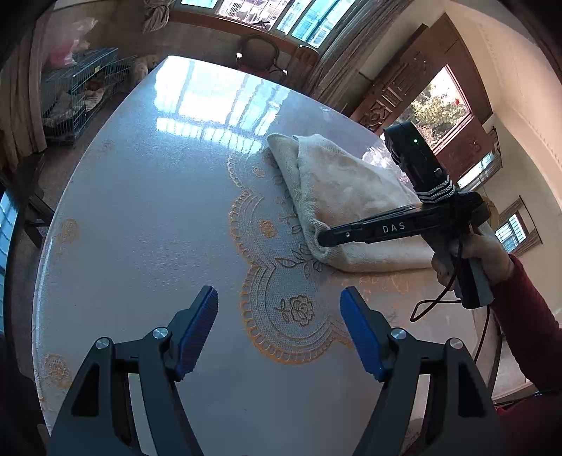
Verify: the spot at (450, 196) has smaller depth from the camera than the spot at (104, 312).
yep
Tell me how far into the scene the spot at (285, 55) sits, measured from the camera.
74.1in
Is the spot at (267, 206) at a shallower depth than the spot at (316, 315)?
nope
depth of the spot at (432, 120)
116.4in
